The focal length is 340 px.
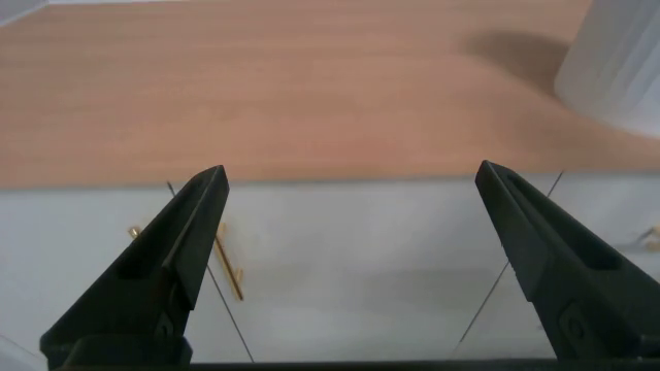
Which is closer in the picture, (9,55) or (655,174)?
(655,174)

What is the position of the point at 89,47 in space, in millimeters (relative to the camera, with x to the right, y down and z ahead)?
(-391, -226, 530)

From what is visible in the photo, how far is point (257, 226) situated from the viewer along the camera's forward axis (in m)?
0.364

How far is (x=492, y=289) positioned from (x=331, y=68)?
0.417 meters

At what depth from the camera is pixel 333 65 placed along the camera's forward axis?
470 mm

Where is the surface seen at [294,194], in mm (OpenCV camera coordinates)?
(-36, 6, 327)

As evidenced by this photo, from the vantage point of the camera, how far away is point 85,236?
0.363 metres

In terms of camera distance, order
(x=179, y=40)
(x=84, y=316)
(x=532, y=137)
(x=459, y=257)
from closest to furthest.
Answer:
(x=84, y=316) → (x=532, y=137) → (x=459, y=257) → (x=179, y=40)

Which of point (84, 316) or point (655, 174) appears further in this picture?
point (655, 174)

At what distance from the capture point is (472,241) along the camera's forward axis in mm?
414

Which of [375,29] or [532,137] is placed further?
[375,29]

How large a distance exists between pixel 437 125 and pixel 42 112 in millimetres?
456

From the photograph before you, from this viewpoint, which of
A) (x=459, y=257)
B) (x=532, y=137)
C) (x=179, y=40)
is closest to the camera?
(x=532, y=137)

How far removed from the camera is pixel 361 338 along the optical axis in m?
0.661

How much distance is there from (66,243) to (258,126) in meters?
0.258

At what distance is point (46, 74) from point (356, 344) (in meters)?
0.705

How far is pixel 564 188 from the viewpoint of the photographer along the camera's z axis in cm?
34.9

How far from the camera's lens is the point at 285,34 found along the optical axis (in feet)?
1.842

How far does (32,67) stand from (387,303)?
64.4 cm

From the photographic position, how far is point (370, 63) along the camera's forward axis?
0.473 m

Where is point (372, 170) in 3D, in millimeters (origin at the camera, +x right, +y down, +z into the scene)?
(38, -16, 306)

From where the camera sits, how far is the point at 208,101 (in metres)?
0.398
